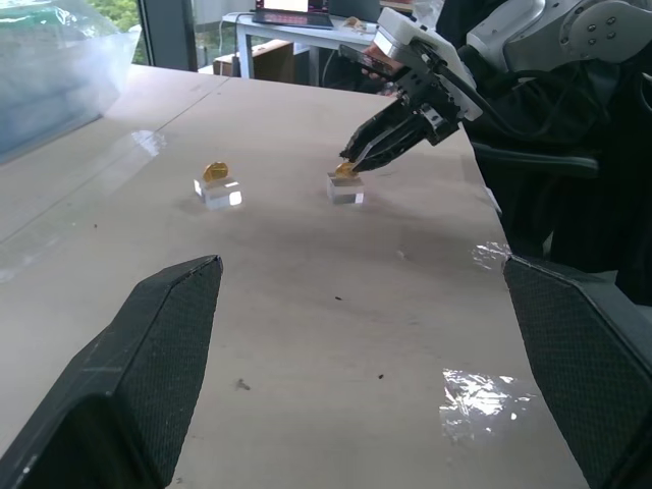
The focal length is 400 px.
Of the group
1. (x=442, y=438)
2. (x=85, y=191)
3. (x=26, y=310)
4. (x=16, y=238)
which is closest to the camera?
(x=442, y=438)

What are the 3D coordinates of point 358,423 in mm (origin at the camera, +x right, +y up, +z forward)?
(20, -87, 193)

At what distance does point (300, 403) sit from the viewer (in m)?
0.199

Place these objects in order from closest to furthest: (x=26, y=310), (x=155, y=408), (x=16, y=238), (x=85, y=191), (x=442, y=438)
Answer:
(x=155, y=408)
(x=442, y=438)
(x=26, y=310)
(x=16, y=238)
(x=85, y=191)

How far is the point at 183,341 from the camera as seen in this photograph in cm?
7.7

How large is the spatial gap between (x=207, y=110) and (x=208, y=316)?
0.521m

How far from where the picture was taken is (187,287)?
81mm

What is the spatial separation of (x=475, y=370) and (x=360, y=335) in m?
0.068

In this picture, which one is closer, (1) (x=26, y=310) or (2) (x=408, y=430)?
(2) (x=408, y=430)

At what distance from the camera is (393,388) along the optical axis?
211 millimetres

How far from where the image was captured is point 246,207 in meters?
0.352

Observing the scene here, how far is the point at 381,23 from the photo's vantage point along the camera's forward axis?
29.3 cm

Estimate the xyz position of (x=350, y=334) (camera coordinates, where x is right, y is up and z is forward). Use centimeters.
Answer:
(2.0, -5.4, 24.0)

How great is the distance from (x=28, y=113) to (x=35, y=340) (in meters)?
0.318

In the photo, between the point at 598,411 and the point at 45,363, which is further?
the point at 45,363

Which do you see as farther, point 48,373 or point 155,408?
point 48,373

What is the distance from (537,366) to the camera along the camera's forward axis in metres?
0.086

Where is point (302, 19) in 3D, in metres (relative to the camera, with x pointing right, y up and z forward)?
(-0.050, 0.794, 1.407)

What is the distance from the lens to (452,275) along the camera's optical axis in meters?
0.293

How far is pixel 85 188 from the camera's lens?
0.362 m

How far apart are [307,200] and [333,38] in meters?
1.104

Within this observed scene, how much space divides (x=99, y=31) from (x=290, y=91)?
281 millimetres
